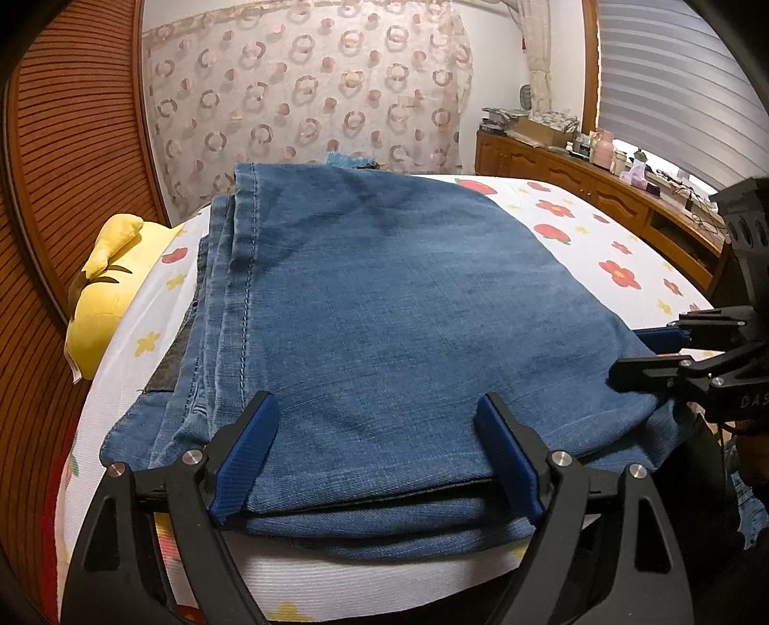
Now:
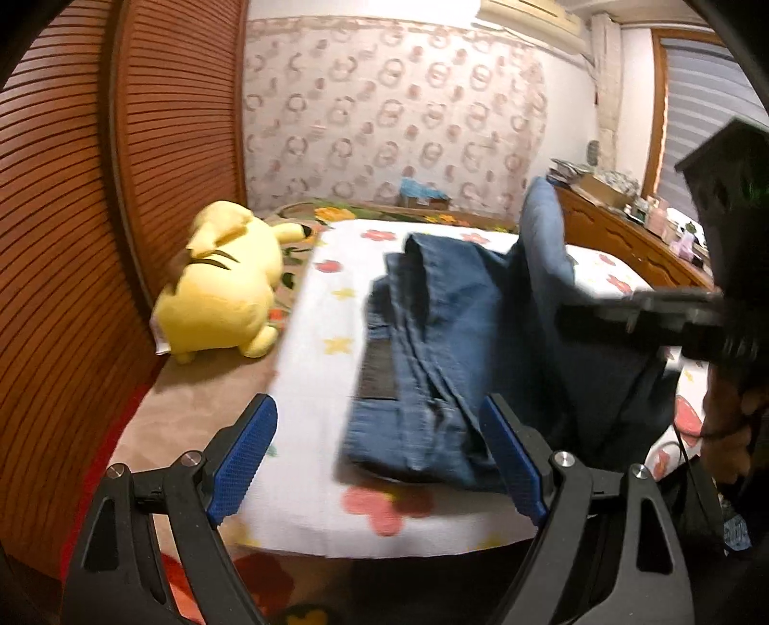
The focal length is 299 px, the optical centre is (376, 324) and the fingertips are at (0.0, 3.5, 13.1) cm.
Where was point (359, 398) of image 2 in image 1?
[145, 392]
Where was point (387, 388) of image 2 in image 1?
[173, 376]
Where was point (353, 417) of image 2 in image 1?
[125, 414]
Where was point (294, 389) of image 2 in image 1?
[99, 399]
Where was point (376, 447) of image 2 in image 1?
[123, 451]
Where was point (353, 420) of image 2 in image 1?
[122, 418]
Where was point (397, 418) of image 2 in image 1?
[162, 416]
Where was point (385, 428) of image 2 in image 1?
[145, 429]
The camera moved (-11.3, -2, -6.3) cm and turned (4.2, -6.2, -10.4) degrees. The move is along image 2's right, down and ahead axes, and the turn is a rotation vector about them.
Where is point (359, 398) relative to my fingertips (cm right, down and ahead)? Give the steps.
Match in image 1: (145, 392)
Lens distortion: too large to triangulate
Depth by eye ≈ 19.5 cm
Right of the camera ≈ -1.1 cm
Down from the camera ≈ 5.0 cm
From the fingertips = (right, down, depth) - fingertips = (-1.1, 5.0, 19.5) - (0.0, 3.5, 13.1) = (-1.1, 1.5, 6.4) cm
Between the fingers? no
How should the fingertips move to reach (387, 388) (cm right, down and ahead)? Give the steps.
Match in image 1: (173, 376)
Lens distortion: too large to triangulate
Depth by eye ≈ 19.9 cm
Right of the camera = (x - centre x) · depth / focal length = (387 - 376) · 19.9 / 299 = 0.7 cm
Down from the camera = (y - centre y) · depth / focal length = (388 - 324) · 19.9 / 299 = 4.3 cm
From the fingertips = (right, down, depth) - fingertips = (0.7, 4.3, 19.9) - (0.0, 3.5, 13.1) = (0.7, 0.8, 6.8) cm
Between the fingers? no
